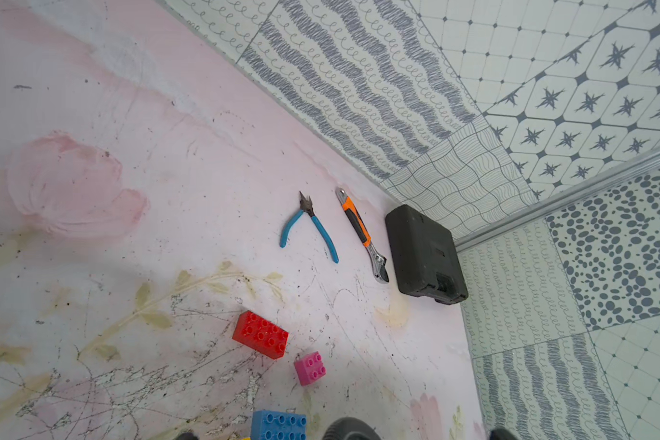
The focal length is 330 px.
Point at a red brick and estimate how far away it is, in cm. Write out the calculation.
Location: (260, 335)
Opposite edges: (236, 322), (285, 347)
Span in pixels = sqrt((285 - 236)^2 + (347 - 322)^2) = 55 px
Physical span: about 6.6 cm
Distance = focal length * physical span / span in pixels = 330 * 6.6 / 55 = 39.6 cm
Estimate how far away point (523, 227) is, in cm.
95.0
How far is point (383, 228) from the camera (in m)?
0.745
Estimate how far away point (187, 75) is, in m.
0.471
